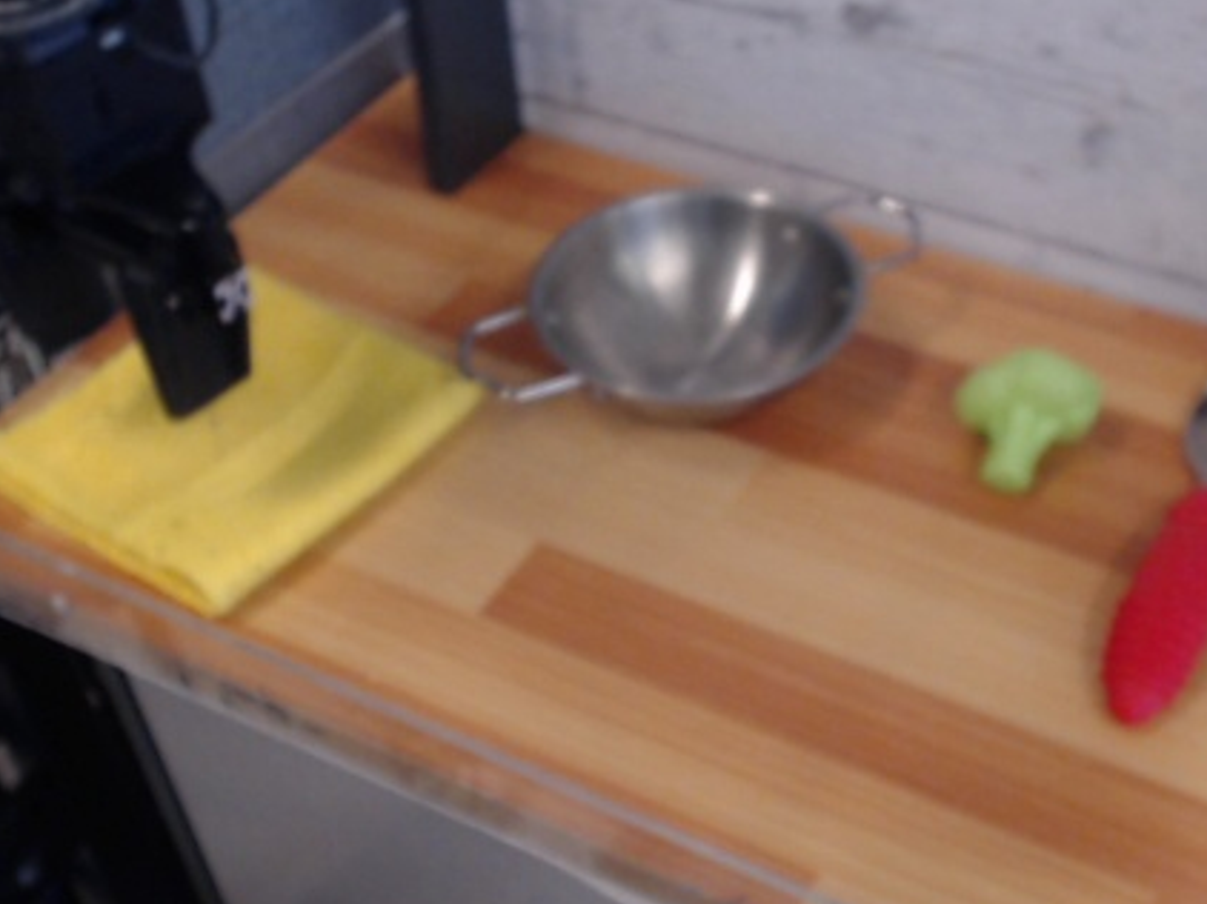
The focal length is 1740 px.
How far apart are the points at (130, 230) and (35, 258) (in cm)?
4.8
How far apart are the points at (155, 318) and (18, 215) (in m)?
0.065
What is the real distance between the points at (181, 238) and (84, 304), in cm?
8.4
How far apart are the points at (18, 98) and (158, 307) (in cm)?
5.8
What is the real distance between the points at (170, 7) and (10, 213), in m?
0.077
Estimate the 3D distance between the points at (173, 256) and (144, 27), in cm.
5.6
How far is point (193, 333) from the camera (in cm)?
45.1
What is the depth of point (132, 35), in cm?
42.4
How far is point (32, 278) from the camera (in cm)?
47.5
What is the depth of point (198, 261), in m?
0.428
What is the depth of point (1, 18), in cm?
39.3
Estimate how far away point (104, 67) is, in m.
0.420
